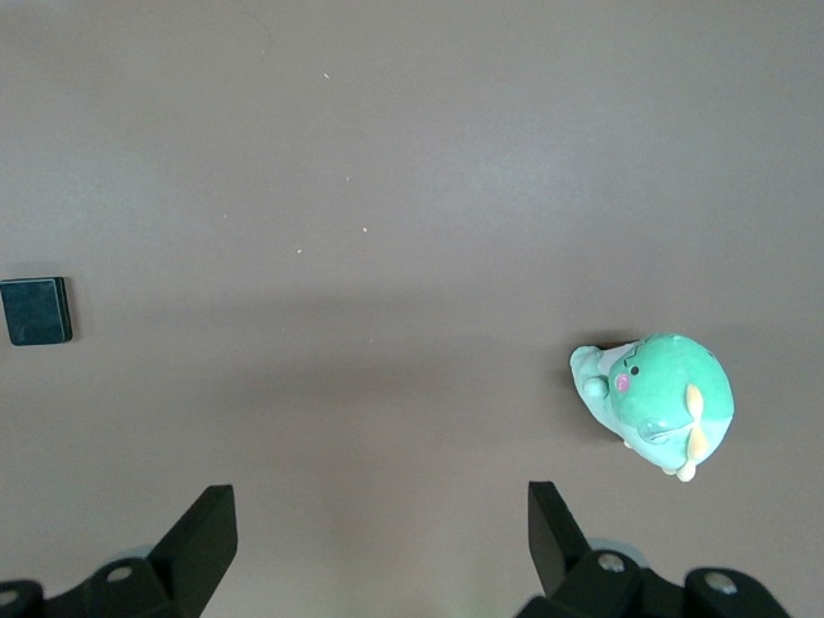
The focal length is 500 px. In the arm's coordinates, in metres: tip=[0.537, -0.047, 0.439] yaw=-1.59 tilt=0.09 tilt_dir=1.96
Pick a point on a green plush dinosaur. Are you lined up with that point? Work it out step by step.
Green plush dinosaur: pixel (657, 401)
Where the gripper would land: (432, 305)
Error right in the picture ~ 0.200 m
Error up in the picture ~ -0.061 m
Picture right, in the arm's axes = (cos(yaw), sin(yaw)) = (cos(-1.59), sin(-1.59)) = (-0.019, -1.000)
Picture up, in the arm's axes = (-sin(yaw), cos(yaw)) = (1.000, -0.019)
Move = error right * picture right + error up * picture up = 0.200 * (-0.019, -1.000) + (-0.061) * (1.000, -0.019) = (-0.065, -0.199) m
New position = tip + move = (0.537, -0.047) + (-0.065, -0.199) = (0.472, -0.246) m
Length of the move = sqrt((-0.065)**2 + (-0.199)**2) = 0.209 m
Lined up (within 0.02 m)? 0.209 >= 0.02, so no
